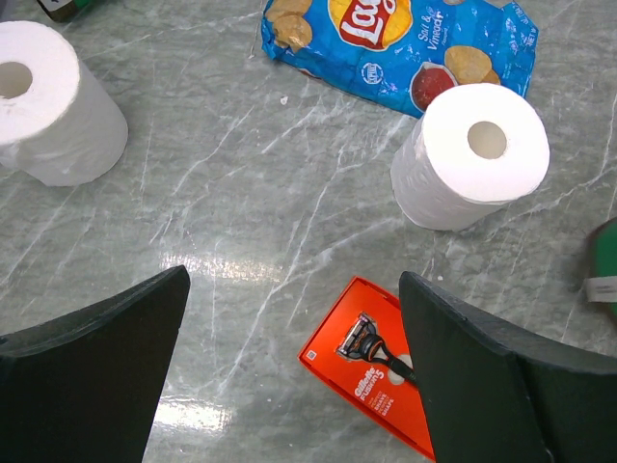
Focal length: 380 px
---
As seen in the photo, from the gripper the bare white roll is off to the left.
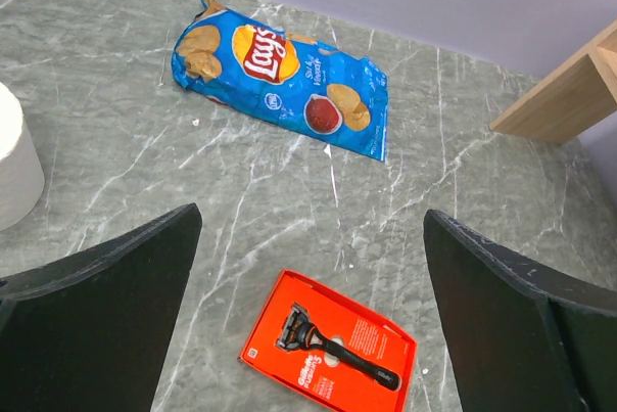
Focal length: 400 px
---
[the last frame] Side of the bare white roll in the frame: left.
